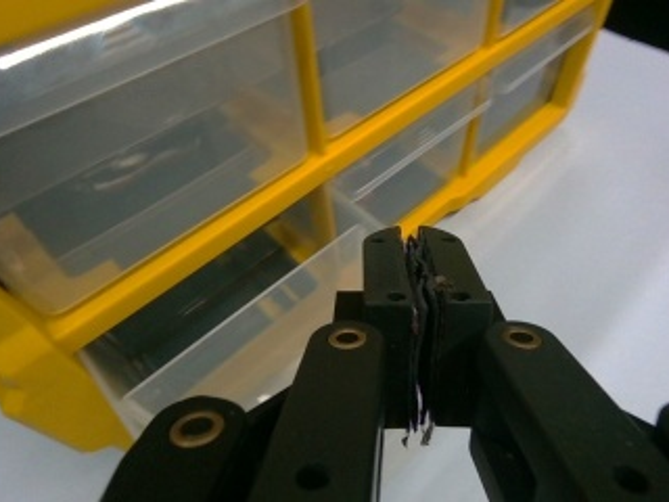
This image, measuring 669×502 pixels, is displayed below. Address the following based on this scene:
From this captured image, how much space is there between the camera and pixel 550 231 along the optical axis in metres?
0.311

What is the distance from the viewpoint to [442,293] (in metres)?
0.082

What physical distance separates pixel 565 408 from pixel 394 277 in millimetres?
41

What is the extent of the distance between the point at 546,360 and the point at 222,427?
0.158 feet

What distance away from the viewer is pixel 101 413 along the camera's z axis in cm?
17.9

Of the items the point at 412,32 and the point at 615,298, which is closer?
the point at 412,32

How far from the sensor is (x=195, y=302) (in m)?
0.281

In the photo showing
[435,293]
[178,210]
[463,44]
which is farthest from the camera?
[463,44]

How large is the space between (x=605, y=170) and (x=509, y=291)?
14.7 centimetres

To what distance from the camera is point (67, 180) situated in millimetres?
132

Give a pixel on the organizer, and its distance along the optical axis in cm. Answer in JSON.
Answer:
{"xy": [182, 210], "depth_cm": 16.5}

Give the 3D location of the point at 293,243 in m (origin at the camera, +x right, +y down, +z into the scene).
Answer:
(-0.025, -0.005, 0.282)

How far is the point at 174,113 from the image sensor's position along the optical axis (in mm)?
141

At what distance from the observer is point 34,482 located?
241 mm

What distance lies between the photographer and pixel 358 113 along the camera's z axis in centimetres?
20.1

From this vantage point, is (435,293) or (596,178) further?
(596,178)

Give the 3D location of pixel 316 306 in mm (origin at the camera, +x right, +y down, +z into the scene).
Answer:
(-8, 27, 220)

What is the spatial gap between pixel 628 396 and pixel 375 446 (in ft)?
0.827
